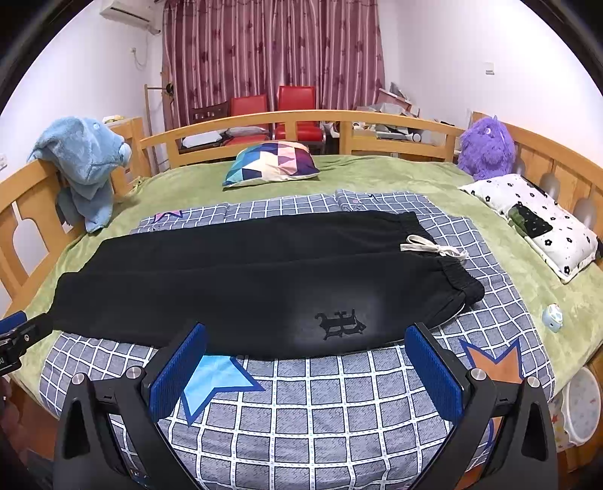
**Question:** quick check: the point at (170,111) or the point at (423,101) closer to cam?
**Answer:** point at (423,101)

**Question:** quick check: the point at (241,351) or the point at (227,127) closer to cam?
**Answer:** point at (241,351)

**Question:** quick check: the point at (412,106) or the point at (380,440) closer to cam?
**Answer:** point at (380,440)

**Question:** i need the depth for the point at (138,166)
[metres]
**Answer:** 1.005

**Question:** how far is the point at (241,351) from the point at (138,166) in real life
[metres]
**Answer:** 1.296

